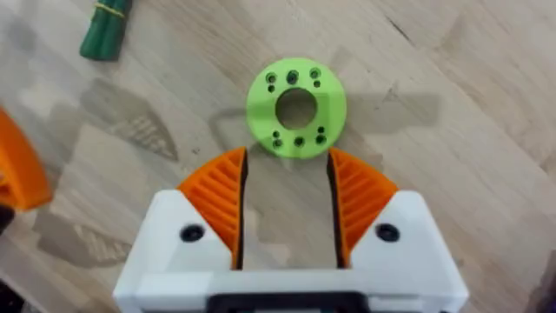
(1) How far is the green vegetable at pixel (107, 31) located from the point at (403, 149)? Use centimeters. A rough figure will do. Return JSON.
Solution: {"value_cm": 29}
(2) Please tell me the depth of the green vegetable at pixel (107, 31) as seen from the camera. Use centimeters. A rough figure will do. Return JSON.
Solution: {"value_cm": 28}
(3) What's the camera depth reading for the point at (403, 149)? Use centimeters. A rough figure will do. Return JSON.
Solution: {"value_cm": 30}
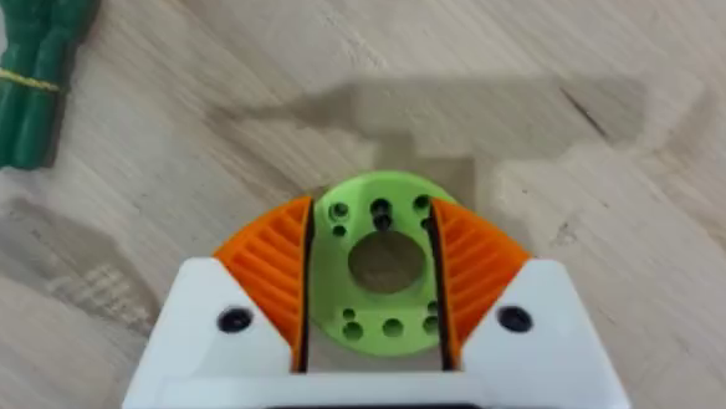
(4) How far is the point at (256, 403) located from the vegetable at pixel (29, 73)? Use centimeters. A rough figure will do. Return JSON.
Solution: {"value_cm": 19}
(5) Please tell me the depth of the vegetable at pixel (29, 73) as seen from the camera. Use centimeters. A rough figure will do. Return JSON.
Solution: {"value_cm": 20}
(6) What's the camera depth reading for the point at (225, 179)? Use centimeters. A rough figure will do. Return JSON.
Solution: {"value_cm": 23}
